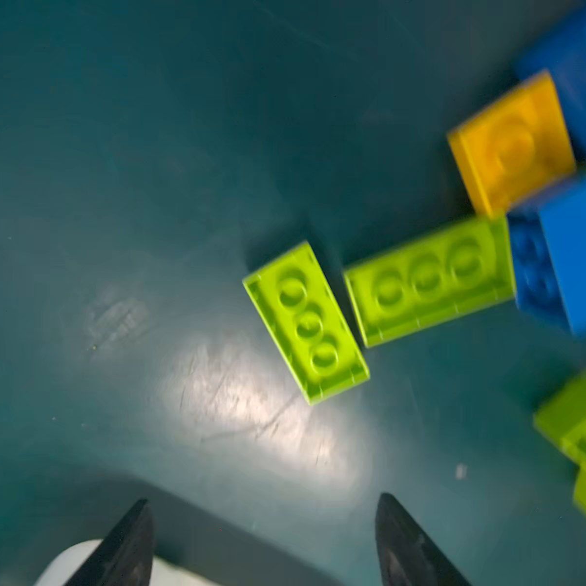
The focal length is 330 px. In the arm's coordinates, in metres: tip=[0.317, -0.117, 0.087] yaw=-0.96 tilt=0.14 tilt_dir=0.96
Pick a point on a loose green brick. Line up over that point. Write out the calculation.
Loose green brick: at (305, 323)
Going straight down, the gripper lands at: (267, 369)
Error right in the image ≈ 0.018 m
Error up in the image ≈ 0.027 m
Image right, in the arm's axes = (cos(yaw), sin(yaw)) = (cos(-0.96), sin(-0.96)) = (0.574, -0.819)
Image up, in the arm's axes = (-sin(yaw), cos(yaw)) = (0.819, 0.574)
Move = error right * image right + error up * image up = 0.018 * (0.574, -0.819) + 0.027 * (0.819, 0.574) = (0.032, 0.001) m
New position = tip + move = (0.317, -0.117) + (0.032, 0.001) = (0.349, -0.116) m
Length of the move = sqrt(0.032^2 + 0.001^2) = 0.032 m
Lined up before moving (within 0.02 m)? 0.032 >= 0.02, so no
